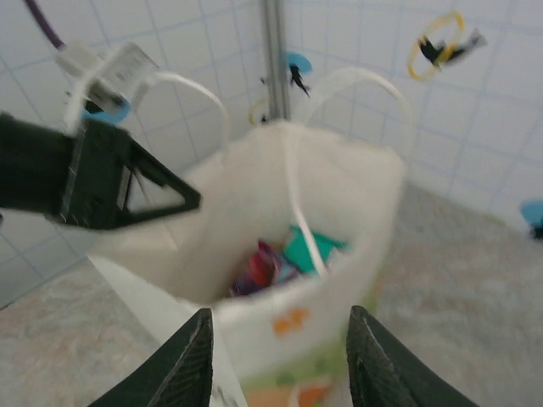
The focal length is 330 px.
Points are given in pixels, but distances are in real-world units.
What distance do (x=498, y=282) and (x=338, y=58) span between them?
1.523ft

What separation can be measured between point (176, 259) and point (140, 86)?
14.6cm

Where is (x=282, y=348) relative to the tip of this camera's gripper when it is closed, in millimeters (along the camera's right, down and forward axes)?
(3, 57, 113)

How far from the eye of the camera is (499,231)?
0.527 metres

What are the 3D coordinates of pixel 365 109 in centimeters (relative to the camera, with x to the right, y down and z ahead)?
(17.7, -18.4, 64.7)

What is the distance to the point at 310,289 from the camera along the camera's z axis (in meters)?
0.184

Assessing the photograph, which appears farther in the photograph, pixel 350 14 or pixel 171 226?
pixel 350 14

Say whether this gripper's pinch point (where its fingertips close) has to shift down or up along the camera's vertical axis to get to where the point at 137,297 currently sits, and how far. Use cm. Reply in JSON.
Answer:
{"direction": "down", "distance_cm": 2.7}

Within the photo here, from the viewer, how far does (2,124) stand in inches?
6.86

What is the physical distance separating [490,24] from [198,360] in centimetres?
53.8

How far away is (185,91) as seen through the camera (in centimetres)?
62.8

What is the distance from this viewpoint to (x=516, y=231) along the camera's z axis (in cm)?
53.4

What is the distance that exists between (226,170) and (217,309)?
0.526ft

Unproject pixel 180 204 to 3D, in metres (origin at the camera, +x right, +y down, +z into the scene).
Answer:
(-0.075, 0.001, 0.265)

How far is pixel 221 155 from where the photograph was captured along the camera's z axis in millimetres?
296

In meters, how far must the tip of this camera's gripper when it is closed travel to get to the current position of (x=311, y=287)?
0.092

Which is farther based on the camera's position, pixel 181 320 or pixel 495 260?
pixel 495 260

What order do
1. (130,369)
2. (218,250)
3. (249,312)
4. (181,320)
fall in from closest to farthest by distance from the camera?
(249,312), (181,320), (218,250), (130,369)

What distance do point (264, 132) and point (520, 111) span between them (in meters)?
0.383

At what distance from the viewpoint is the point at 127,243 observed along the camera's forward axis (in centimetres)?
24.8

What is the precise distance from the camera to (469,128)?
52.0cm

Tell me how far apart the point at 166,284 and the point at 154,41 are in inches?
17.39

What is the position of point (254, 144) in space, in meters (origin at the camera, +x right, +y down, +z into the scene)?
(-0.020, -0.058, 0.323)

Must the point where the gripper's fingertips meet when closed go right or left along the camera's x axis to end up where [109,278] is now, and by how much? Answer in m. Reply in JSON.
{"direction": "left", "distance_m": 0.116}

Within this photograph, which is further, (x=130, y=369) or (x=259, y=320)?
(x=130, y=369)

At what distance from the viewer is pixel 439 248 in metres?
0.512

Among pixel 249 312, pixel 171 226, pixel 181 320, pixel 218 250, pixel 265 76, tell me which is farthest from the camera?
pixel 265 76
